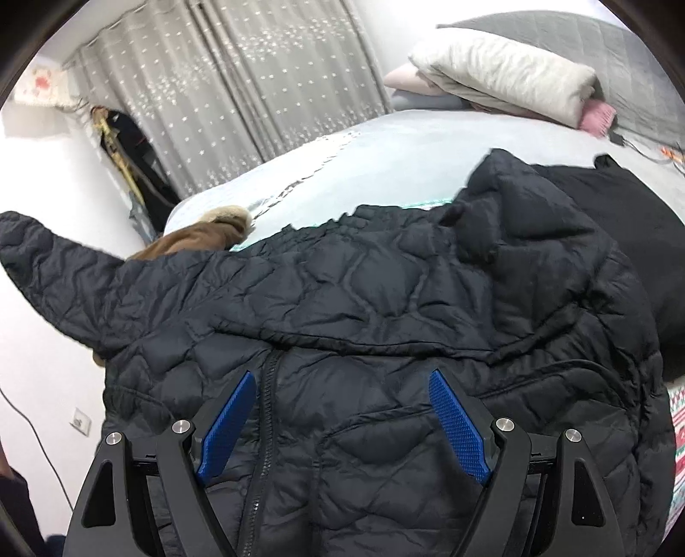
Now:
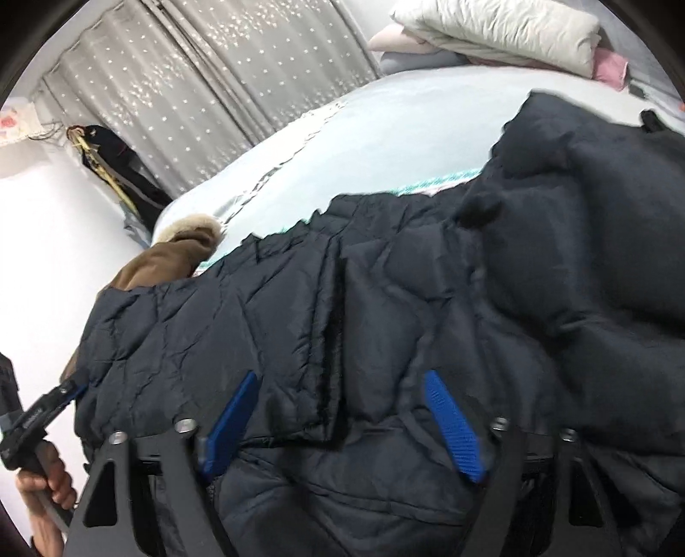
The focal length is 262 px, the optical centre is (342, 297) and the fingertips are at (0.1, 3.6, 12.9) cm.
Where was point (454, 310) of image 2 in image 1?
[439, 261]
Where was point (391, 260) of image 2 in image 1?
[402, 240]
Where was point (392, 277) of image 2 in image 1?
[403, 249]
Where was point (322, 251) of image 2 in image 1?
[351, 237]
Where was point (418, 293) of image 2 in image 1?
[419, 255]
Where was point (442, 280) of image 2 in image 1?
[433, 246]
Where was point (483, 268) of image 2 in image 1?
[455, 244]
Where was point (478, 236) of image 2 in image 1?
[453, 229]
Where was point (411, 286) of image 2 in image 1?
[414, 252]
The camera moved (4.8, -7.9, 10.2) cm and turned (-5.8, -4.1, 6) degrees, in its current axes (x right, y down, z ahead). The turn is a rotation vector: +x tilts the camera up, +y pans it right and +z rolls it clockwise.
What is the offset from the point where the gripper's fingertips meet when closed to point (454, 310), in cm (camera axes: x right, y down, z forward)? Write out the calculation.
Same point in image 1: (439, 261)
Lens distortion: too large to triangulate
Estimated depth ≈ 13.5 cm
Right of the camera ≈ 6.2 cm
Down from the camera ≈ 0.7 cm
From the fingertips = (right, down, depth) - fingertips = (6.2, 0.7, 13.5) - (0.1, 3.6, 12.9) = (6.1, -2.9, 0.6) cm
Between the fingers? no
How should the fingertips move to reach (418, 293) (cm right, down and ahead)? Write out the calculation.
Same point in image 1: (419, 255)
Lens distortion: small
Without the rotation = (419, 255) rotated by (5.8, 4.1, -6) degrees = (435, 217)
Parallax in y = 217 - 293 = -76 px
Pixels from centre = 217 - 297 = -80 px
Depth = (focal length * move down - pixels from centre * move ahead) / parallax = (262 * (-7.9) - (-80) * 10.2) / (-76) = (-2069.8 - (-816)) / (-76) = -1253.8 / (-76) = 16.5 cm
Right of the camera ≈ 4.9 cm
Down from the camera ≈ -0.2 cm
From the fingertips = (right, down, depth) - fingertips = (4.9, -0.2, 16.5) - (0.1, 3.6, 12.9) = (4.8, -3.8, 3.6) cm
Between the fingers? no
